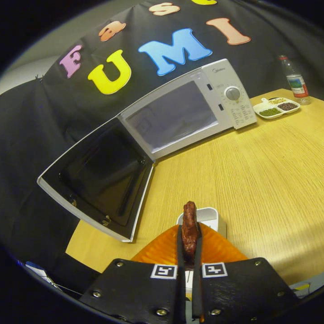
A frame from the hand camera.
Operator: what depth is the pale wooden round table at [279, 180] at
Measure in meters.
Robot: 0.185 m from the camera.
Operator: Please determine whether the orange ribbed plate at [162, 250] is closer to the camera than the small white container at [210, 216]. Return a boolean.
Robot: True
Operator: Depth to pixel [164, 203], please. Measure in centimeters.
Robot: 32.8 cm from the camera.
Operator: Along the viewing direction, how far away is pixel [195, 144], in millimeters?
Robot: Looks like 472 mm.
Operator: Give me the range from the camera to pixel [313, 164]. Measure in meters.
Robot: I'd estimate 0.152 m.
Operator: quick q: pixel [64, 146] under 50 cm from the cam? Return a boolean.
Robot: False
